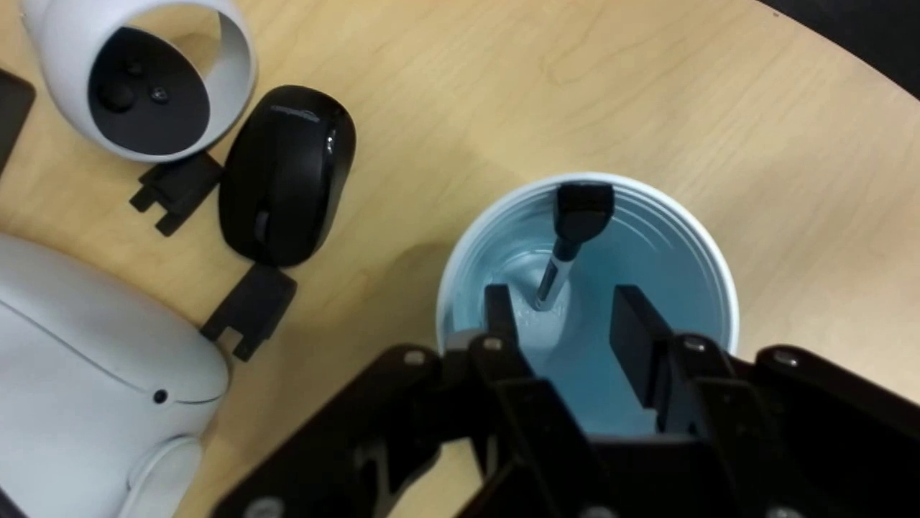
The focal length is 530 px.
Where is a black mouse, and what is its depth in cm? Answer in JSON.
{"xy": [292, 152], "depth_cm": 26.5}
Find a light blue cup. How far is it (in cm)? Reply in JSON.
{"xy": [652, 252], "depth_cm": 19.7}
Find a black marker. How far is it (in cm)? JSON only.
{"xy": [583, 211], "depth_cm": 17.1}
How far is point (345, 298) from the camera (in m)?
0.291
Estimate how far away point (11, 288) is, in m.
0.212
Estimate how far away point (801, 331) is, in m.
0.286
